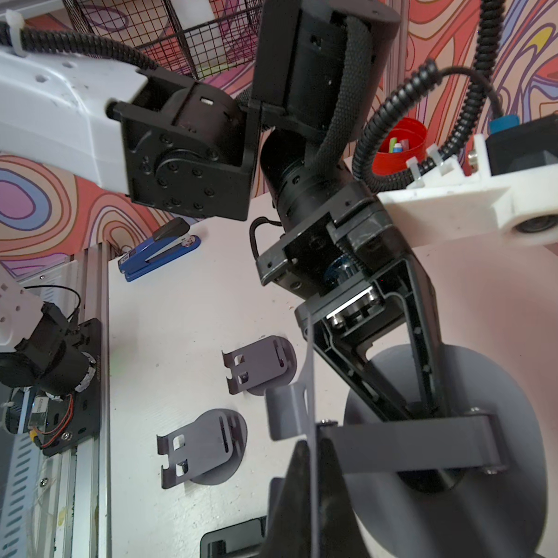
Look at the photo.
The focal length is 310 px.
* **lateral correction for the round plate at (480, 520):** right
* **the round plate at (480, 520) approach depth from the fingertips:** 0.6 cm
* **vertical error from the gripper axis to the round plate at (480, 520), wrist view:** down: 4.1 cm
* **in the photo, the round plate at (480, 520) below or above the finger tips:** below
